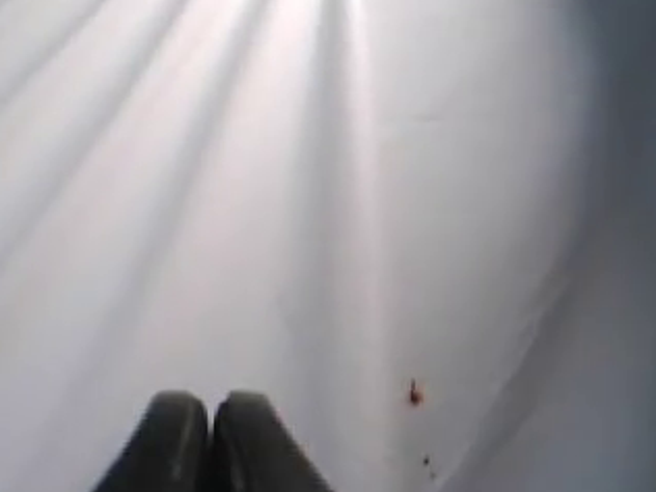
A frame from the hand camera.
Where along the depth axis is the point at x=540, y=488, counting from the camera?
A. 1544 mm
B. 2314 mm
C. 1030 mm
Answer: C.
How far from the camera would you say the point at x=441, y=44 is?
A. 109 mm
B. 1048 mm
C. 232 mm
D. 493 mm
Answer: B.
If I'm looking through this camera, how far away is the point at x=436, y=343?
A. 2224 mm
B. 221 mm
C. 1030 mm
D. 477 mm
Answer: C.
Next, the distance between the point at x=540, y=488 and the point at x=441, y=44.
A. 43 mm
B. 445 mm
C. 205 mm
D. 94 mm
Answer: B.
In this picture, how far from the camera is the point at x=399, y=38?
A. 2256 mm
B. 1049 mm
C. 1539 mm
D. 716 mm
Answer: B.
